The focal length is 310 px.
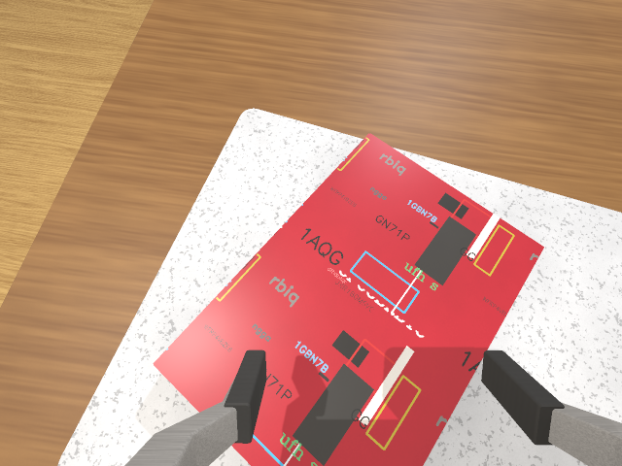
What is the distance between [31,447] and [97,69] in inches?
69.75

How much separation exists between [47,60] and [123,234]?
1862mm

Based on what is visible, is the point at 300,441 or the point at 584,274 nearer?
the point at 300,441

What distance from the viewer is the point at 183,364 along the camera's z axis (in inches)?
6.23

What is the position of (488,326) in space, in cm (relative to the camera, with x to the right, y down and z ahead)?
(9.9, 5.2, 17.0)

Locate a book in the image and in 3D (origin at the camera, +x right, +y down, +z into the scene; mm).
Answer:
(360,316), at (27, 47, 170)

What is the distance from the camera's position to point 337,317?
0.169 metres

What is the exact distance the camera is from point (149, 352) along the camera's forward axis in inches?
7.06

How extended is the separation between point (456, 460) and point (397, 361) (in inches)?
2.52

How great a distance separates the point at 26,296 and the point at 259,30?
27.6 cm

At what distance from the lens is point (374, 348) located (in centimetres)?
16.4

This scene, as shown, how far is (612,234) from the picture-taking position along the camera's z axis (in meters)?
0.217

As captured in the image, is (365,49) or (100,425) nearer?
(100,425)

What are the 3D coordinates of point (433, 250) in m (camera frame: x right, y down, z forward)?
(0.075, 0.011, 0.185)

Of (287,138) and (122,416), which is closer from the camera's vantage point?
(122,416)

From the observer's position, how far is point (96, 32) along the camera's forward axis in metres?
1.524

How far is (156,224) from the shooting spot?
8.23 inches

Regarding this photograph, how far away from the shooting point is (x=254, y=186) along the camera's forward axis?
0.727 ft
